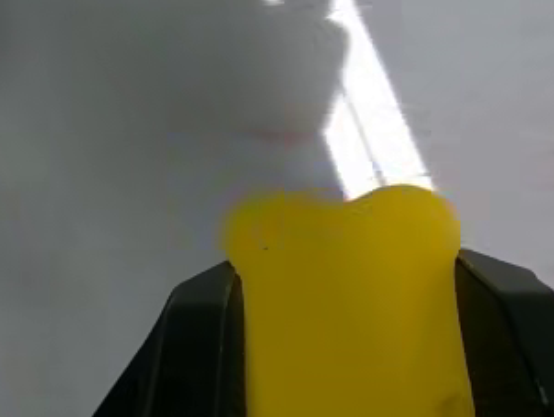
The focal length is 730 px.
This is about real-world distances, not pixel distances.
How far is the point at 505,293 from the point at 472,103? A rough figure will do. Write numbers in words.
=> Eight centimetres
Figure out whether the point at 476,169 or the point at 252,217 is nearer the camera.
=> The point at 252,217
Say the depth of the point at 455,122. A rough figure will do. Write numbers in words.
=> Fifteen centimetres
